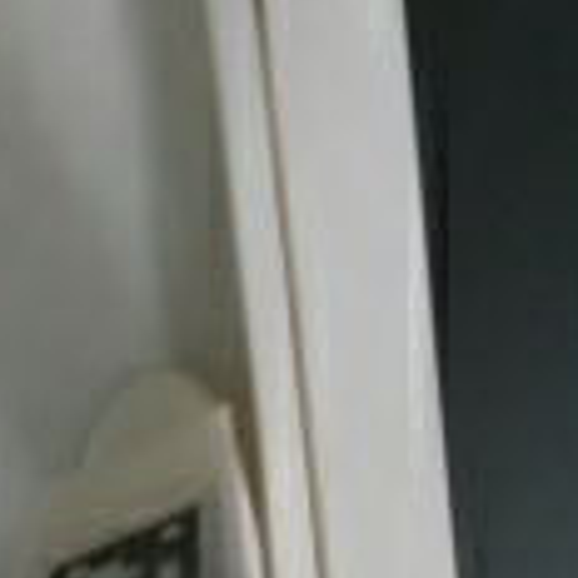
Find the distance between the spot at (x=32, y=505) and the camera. 14.7 cm
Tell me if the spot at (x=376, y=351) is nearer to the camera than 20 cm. Yes
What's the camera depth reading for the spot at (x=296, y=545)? 12.8 cm
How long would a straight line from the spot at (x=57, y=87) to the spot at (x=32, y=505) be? 4.5 cm
